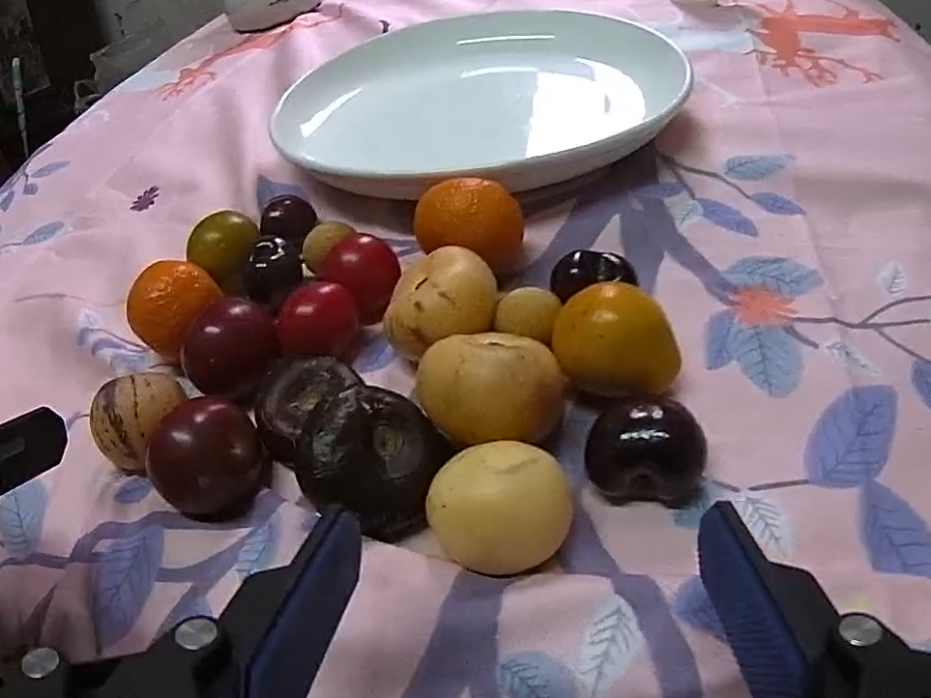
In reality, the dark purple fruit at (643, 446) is 3.6 centimeters wide.
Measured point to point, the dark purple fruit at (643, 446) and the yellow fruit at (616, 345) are 3.6 centimeters apart.
